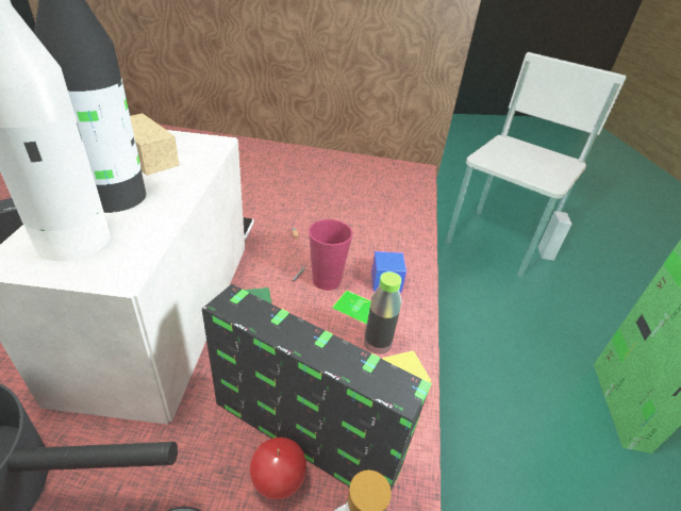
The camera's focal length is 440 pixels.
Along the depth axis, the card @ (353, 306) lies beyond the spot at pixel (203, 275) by 14cm.
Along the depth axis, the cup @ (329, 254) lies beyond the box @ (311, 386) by 28cm.
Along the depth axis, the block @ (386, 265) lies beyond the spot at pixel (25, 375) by 26cm.
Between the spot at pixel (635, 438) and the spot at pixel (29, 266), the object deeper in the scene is the spot at pixel (635, 438).
